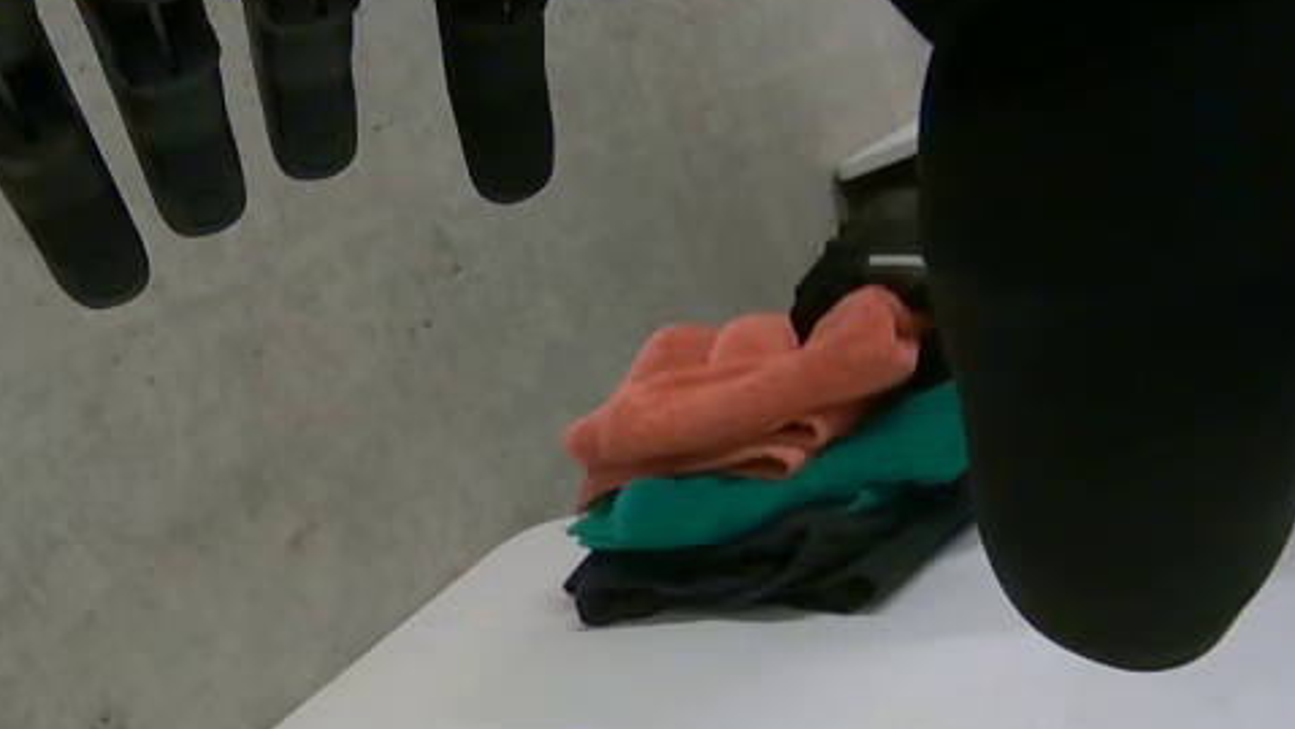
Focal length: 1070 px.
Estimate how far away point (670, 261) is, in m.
1.288
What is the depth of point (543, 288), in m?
1.096
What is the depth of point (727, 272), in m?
1.387
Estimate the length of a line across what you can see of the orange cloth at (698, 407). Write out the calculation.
Real size ≈ 20.7 cm
Edges: (568, 434), (913, 364)
Size in pixels = √((913 − 568)² + (434 − 364)²) = 352 px
